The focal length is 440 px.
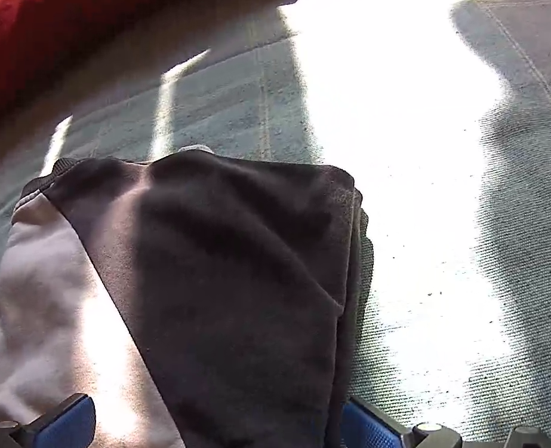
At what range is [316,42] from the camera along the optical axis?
0.34 meters

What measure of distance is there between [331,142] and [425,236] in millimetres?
90

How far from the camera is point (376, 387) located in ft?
0.60

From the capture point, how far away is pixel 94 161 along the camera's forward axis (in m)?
0.29

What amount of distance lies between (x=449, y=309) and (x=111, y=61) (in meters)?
0.45

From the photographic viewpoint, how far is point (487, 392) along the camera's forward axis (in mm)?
162

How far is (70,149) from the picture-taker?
0.39 m

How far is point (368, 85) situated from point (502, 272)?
15.8 cm

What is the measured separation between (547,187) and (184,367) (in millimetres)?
201

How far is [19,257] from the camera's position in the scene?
252mm

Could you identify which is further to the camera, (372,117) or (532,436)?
(372,117)

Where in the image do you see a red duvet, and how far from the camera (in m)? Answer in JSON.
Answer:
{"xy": [27, 38], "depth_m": 0.472}

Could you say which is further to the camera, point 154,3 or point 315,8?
point 154,3

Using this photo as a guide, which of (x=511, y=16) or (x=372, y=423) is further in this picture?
(x=511, y=16)

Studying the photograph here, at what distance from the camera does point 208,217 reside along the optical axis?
22.6cm

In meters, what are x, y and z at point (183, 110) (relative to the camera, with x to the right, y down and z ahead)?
(-0.073, -0.094, 0.353)

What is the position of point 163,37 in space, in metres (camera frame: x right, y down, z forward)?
(-0.115, -0.207, 0.447)

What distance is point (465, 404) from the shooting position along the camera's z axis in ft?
0.53
